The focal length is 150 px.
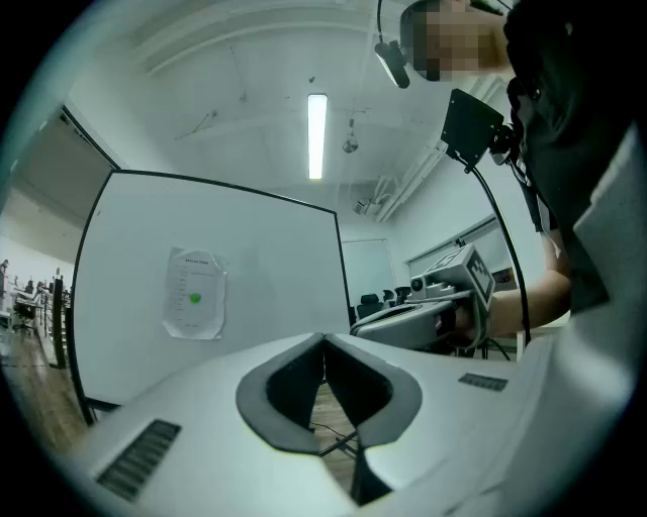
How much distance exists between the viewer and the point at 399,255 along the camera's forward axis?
3.190 meters

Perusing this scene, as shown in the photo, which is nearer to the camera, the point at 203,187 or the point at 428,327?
the point at 428,327

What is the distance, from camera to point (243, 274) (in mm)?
499

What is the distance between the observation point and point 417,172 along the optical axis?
1.970 m

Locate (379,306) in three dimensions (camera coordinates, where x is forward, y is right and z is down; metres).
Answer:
(2.442, 0.962, 0.828)

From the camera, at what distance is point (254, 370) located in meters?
0.058

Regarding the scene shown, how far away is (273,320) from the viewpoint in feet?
1.686

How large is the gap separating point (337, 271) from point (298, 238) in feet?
0.806

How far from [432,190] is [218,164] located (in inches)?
150.39

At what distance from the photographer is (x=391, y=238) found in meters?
3.341

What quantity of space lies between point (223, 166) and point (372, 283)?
3628 millimetres

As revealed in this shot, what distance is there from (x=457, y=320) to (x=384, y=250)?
3367 mm

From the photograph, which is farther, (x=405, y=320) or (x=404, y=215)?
(x=404, y=215)

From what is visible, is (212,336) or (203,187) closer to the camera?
(212,336)

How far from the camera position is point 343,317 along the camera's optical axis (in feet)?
2.267

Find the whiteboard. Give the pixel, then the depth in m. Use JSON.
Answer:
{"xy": [264, 274], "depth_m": 0.543}

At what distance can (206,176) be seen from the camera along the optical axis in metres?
2.316

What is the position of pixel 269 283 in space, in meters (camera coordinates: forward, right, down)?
(0.545, -0.199, 0.094)
